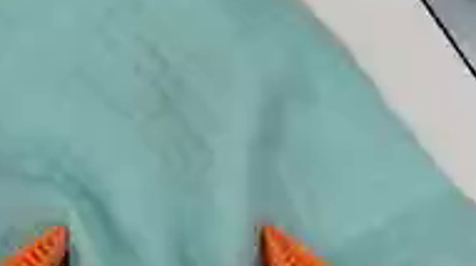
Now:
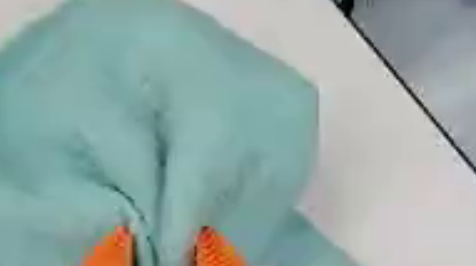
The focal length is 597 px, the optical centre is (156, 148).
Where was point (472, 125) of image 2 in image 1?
hidden
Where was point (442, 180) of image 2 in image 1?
out of view
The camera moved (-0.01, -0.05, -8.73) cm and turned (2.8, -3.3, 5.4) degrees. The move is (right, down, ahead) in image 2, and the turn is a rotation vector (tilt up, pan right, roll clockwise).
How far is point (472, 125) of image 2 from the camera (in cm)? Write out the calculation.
Same point in image 1: hidden, so can't triangulate
Depth by eye ≈ 107.8 cm
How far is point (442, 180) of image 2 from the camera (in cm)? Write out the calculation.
Same point in image 1: out of view, so can't triangulate
Depth by eye ≈ 28.7 cm
